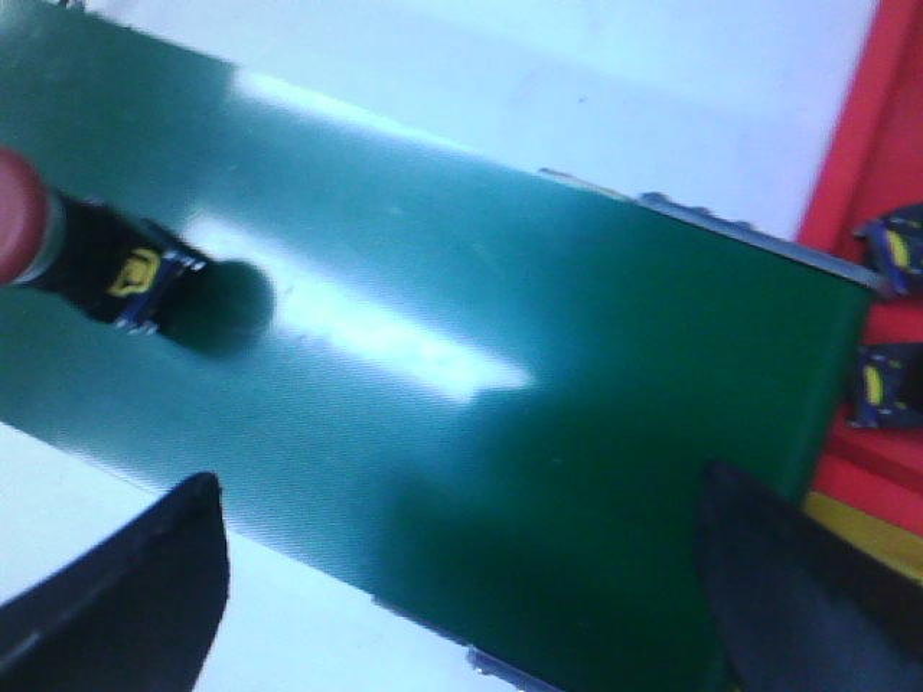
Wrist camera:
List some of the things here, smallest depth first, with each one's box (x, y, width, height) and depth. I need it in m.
1. black bottle: [0, 148, 209, 185]; 0.210 m
2. green plastic tray: [0, 1, 873, 691]; 0.226 m
3. red plastic tray: [799, 0, 124, 535]; 0.287 m

